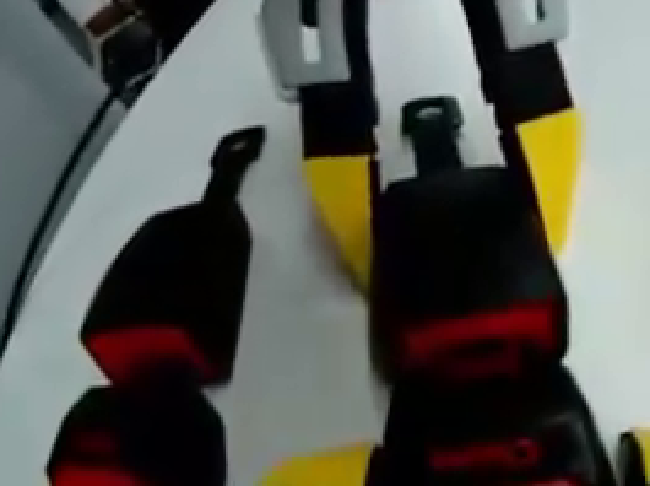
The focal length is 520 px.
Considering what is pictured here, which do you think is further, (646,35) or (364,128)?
(646,35)

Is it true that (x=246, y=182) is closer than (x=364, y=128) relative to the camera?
No

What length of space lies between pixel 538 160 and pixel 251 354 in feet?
0.370

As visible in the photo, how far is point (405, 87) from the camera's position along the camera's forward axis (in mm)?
274

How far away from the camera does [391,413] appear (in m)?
0.123

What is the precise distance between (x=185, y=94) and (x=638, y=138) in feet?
0.978

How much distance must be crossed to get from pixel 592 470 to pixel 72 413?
0.464 ft

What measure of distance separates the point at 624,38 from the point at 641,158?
132 mm

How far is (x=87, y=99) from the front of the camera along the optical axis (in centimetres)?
34.7

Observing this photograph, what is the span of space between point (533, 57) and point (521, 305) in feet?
0.256

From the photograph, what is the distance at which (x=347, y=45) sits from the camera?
0.149 m

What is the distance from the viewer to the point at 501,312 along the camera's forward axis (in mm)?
119

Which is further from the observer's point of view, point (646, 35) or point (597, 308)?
point (646, 35)

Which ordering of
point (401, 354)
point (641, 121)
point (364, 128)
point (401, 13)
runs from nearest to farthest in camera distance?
point (401, 354) → point (364, 128) → point (641, 121) → point (401, 13)

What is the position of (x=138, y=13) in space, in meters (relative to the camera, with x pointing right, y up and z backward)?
(-0.522, 0.561, -1.193)

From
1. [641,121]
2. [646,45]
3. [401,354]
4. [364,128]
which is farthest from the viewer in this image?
[646,45]

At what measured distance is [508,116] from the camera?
147 mm

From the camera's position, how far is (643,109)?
20.6 centimetres

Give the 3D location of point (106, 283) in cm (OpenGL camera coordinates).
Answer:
(-8.0, -1.5, -17.5)

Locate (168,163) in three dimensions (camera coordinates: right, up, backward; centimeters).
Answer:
(-9.2, 4.3, -28.7)

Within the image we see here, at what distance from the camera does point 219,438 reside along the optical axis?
0.472 ft

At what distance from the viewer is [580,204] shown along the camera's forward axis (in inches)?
6.86
